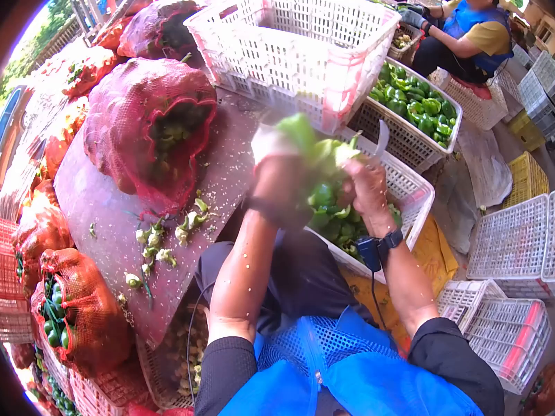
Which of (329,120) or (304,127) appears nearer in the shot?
(304,127)

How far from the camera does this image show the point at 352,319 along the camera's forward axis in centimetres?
35.0

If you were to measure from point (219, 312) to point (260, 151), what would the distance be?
269 millimetres

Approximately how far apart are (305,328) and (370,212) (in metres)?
0.237

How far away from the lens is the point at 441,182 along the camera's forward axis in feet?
2.597

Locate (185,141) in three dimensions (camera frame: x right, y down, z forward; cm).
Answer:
(-29.2, -20.8, 60.9)

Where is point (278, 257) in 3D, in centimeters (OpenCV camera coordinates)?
(0.1, 9.2, 38.7)

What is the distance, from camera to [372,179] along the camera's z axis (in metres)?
0.334

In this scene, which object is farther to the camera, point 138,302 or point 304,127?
point 138,302

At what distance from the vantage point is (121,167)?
0.426 meters

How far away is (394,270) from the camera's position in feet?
1.129

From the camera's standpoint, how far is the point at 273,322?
1.458 feet

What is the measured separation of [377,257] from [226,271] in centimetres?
26.0

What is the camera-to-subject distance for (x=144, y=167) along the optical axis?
453 millimetres

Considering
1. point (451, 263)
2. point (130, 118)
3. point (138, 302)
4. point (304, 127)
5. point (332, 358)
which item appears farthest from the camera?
point (451, 263)

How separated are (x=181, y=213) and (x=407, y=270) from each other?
0.565 metres

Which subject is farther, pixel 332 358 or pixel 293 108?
pixel 293 108

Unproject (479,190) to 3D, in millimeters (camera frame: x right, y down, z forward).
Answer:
(1084, -104, 761)

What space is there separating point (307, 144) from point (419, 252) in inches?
30.17

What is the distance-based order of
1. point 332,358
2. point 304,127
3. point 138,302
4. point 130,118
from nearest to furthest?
point 332,358, point 304,127, point 130,118, point 138,302

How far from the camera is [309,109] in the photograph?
20.10 inches

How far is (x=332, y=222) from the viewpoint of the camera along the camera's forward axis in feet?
2.048

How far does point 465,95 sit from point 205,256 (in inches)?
58.37
